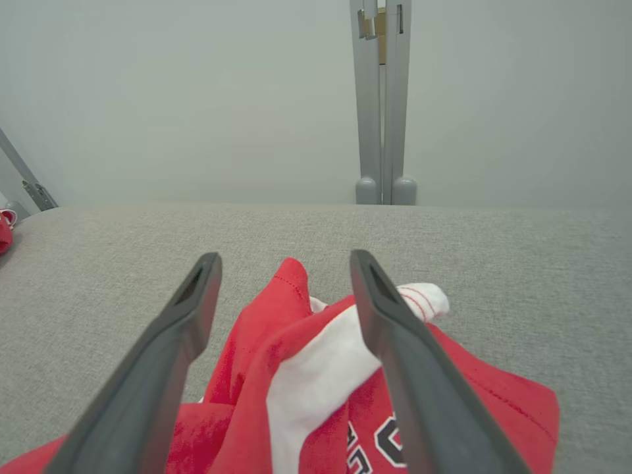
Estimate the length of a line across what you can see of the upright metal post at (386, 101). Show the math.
Physical size ~ 7.7 cm
Edge pixels: (356, 103), (407, 101)
Size in the image = sqrt((407 - 356)**2 + (103 - 101)**2) = 51 px
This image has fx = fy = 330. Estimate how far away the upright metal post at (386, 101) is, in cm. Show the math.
Distance from the camera = focal length * physical size / size in the image = 330 * 7.7 / 51 = 49.8 cm
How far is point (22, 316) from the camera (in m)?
0.289
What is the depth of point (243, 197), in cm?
73.7
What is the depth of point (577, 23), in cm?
37.0
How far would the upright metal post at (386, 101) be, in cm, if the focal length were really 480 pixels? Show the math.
Distance from the camera = focal length * physical size / size in the image = 480 * 7.7 / 51 = 72.5 cm
